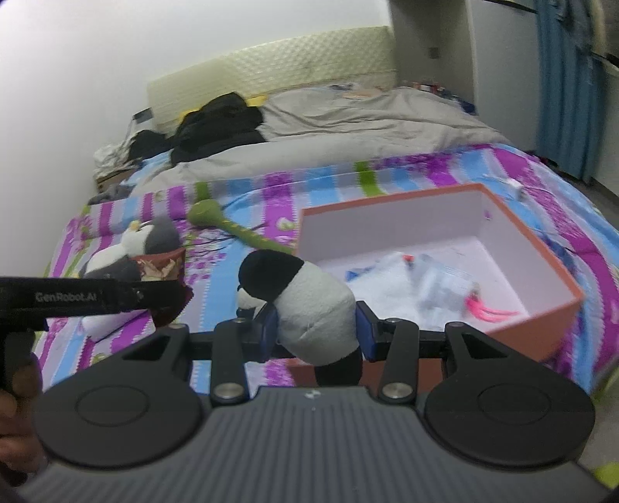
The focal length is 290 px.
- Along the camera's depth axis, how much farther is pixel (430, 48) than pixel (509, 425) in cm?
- 168.8 cm
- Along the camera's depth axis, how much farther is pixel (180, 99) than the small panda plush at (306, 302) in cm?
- 164.6 cm
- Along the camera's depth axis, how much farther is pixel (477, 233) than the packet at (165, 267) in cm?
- 30.5 cm
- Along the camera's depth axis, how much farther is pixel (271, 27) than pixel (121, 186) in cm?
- 51.0 cm
